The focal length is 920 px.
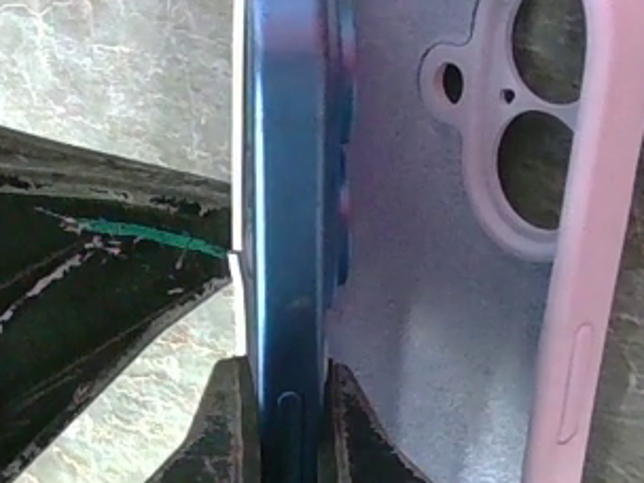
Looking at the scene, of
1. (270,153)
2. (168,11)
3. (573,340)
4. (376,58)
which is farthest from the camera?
(168,11)

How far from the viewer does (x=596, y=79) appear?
10.9 centimetres

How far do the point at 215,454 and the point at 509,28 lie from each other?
7.1 centimetres

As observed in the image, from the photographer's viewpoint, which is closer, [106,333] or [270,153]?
[270,153]

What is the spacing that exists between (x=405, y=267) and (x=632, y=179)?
4.9 centimetres

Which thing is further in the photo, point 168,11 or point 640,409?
point 168,11

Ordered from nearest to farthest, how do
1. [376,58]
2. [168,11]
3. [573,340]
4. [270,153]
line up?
[270,153] < [573,340] < [376,58] < [168,11]

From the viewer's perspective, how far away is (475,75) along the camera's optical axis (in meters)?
0.135

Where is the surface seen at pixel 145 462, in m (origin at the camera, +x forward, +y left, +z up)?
(0.252, 0.049, -0.062)

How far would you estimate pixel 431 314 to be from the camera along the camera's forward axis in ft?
0.510

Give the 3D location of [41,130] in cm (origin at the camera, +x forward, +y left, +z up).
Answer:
(24.2, 7.4, 2.9)

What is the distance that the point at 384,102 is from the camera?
150mm

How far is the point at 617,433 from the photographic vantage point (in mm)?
137

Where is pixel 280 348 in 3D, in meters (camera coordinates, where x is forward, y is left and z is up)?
(0.100, 0.005, -0.012)

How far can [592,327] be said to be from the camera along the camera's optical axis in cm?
12.5

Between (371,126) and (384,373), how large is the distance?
0.046 m

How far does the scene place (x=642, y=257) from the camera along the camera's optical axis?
126 millimetres

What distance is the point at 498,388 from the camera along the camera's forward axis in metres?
0.149

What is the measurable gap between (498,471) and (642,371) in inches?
1.35

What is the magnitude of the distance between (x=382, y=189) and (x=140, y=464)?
0.448 feet

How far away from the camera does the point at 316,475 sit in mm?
100

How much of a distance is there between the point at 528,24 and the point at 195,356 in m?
0.122
